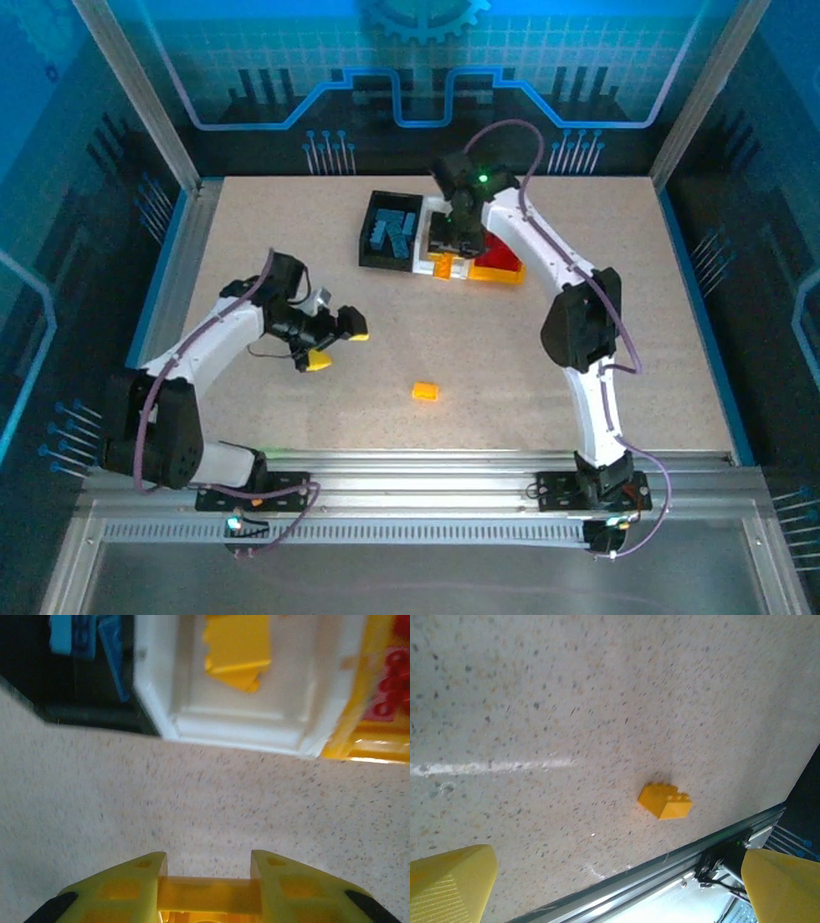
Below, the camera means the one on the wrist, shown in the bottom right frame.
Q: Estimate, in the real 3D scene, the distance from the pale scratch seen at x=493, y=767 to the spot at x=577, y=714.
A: roughly 6.2 centimetres
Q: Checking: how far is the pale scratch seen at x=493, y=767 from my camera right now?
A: roughly 14.8 centimetres
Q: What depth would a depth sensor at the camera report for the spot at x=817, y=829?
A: roughly 64.9 centimetres
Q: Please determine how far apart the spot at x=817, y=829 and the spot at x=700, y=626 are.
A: roughly 70.5 centimetres
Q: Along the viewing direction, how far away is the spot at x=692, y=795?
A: roughly 32.1 centimetres
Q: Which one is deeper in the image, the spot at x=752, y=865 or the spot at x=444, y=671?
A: the spot at x=444, y=671
